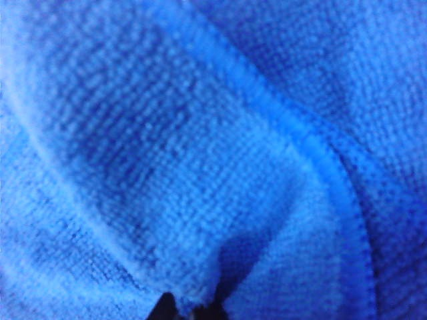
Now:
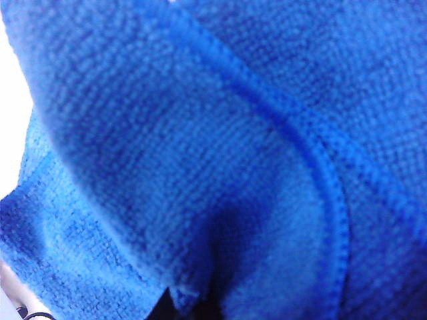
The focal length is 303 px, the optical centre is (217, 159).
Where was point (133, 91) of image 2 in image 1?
moved
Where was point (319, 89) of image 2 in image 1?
moved
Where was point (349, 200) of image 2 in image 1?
moved
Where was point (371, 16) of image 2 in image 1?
moved
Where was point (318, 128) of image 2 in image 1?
moved
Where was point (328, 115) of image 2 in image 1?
moved
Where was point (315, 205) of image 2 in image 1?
moved
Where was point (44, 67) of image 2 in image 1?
moved
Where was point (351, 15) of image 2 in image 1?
moved
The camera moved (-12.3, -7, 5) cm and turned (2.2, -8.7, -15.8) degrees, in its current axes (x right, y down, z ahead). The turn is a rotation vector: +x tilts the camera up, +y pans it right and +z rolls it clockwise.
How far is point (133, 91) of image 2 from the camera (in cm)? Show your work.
Same point in image 1: it moved, so can't triangulate
Estimated depth ≈ 7.6 cm
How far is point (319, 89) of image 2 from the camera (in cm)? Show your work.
Same point in image 1: it moved, so can't triangulate
Estimated depth ≈ 7.5 cm
